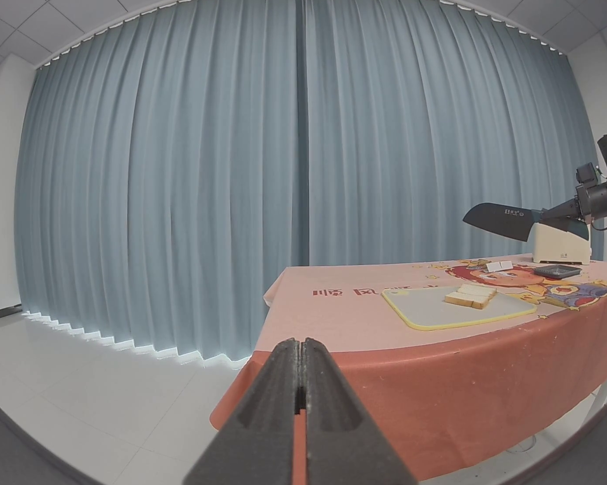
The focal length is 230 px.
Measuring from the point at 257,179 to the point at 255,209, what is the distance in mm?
169

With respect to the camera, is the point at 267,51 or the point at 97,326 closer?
the point at 267,51

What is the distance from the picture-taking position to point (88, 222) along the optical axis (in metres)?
1.270

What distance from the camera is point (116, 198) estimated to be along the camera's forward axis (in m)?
1.263

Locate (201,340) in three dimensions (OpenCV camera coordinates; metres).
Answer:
(-0.661, 0.658, 1.367)

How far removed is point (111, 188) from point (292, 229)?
131.8 cm

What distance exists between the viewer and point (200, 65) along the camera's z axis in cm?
119.4

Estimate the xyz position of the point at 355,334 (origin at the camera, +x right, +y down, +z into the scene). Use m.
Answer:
(0.073, 0.128, 0.305)

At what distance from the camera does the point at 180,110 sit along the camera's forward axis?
4.025 ft

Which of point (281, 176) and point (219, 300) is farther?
point (219, 300)

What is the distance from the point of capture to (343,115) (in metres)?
1.231

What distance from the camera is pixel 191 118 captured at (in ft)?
4.060

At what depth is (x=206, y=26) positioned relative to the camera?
1.167 meters

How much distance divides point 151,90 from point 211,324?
5.573ft

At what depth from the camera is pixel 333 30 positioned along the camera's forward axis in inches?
46.09

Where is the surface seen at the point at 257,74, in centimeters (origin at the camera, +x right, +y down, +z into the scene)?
(-28.2, -106.0, 120.3)

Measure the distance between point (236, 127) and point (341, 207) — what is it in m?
0.797

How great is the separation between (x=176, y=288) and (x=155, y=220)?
18.35 inches

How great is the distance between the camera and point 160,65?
1176mm

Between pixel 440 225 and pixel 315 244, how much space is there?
0.787 meters
